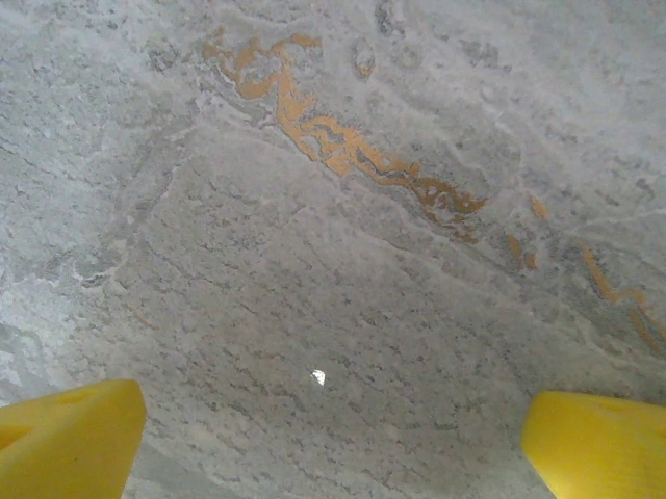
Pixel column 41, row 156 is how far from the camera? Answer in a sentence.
The camera is separated from pixel column 41, row 156 by 10.7 centimeters.
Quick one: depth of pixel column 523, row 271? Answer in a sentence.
The distance between the lens and pixel column 523, row 271 is 8.5 centimeters.
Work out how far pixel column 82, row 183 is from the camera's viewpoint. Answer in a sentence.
Pixel column 82, row 183 appears at a camera distance of 10.5 centimeters.
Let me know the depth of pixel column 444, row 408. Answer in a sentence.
The depth of pixel column 444, row 408 is 9.3 centimeters.
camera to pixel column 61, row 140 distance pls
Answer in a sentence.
The scene depth at pixel column 61, row 140 is 10.4 centimeters.
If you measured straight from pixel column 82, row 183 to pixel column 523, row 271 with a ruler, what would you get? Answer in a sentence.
The actual distance between pixel column 82, row 183 and pixel column 523, row 271 is close to 10.9 centimeters.
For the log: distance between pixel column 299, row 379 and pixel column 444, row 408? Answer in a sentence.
The direct distance between pixel column 299, row 379 and pixel column 444, row 408 works out to 3.5 centimeters.
